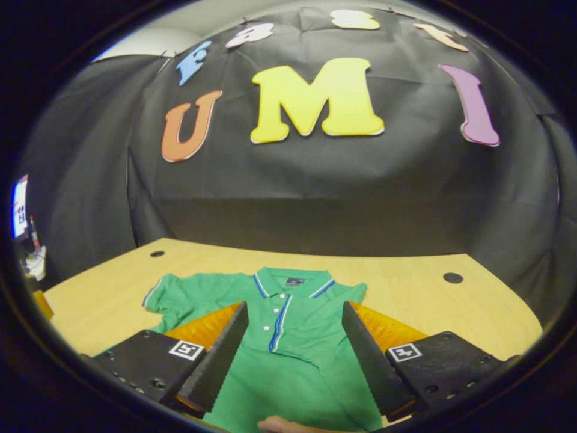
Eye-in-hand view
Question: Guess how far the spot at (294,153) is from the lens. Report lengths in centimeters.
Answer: About 46.4 cm from the camera.

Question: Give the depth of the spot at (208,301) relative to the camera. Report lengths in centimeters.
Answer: Depth: 30.9 cm.

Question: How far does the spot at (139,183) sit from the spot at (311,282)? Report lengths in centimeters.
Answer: The distance is about 86.8 cm.

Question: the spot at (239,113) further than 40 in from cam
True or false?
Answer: false

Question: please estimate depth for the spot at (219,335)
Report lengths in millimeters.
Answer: About 89 mm.

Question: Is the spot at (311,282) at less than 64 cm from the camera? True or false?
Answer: true

